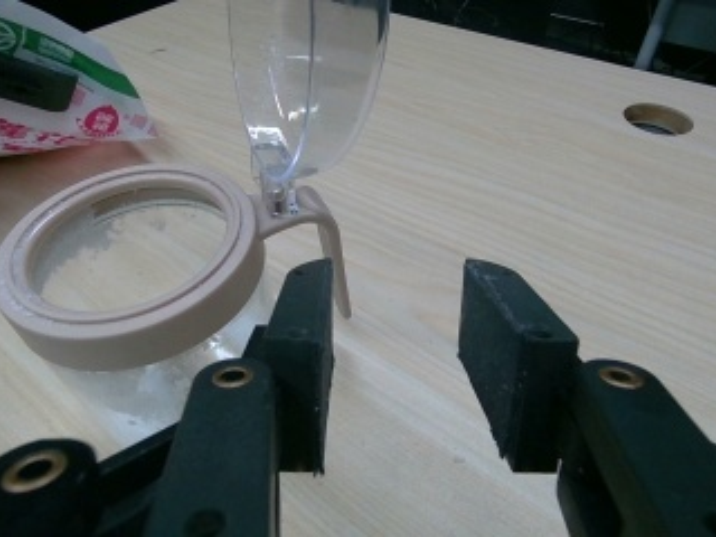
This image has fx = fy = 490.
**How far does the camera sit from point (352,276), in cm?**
26.1 cm

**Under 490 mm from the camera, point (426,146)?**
yes

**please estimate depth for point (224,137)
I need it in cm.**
36.3 cm

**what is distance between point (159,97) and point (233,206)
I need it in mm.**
307 mm

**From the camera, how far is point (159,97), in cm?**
41.1 cm

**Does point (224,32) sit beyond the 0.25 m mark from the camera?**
yes

